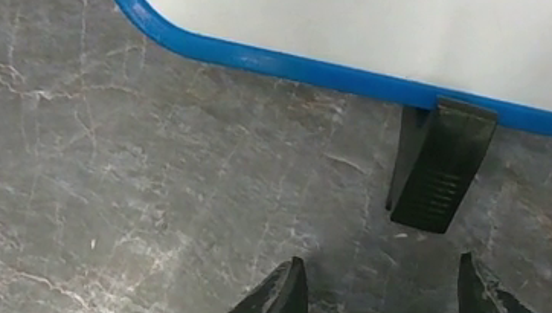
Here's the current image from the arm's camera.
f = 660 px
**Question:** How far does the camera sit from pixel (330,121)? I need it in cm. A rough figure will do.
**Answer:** The distance from the camera to pixel (330,121) is 16 cm.

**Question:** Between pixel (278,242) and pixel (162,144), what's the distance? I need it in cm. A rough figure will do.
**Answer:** Pixel (162,144) lies at a distance from pixel (278,242) of about 4 cm.

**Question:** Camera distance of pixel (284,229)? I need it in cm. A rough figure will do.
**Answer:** Pixel (284,229) appears at a camera distance of 16 cm.

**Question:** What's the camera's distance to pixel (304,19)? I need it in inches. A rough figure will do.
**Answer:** The distance from the camera to pixel (304,19) is 5 in.

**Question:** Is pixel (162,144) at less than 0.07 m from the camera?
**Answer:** Nope

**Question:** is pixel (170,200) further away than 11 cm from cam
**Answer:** Yep

